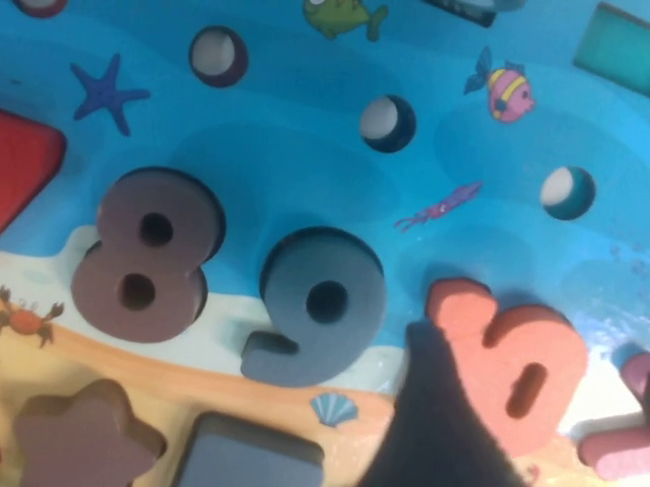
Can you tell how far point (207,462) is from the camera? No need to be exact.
15 centimeters
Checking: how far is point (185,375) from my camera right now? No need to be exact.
15 centimeters
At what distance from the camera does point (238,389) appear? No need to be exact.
16 centimeters
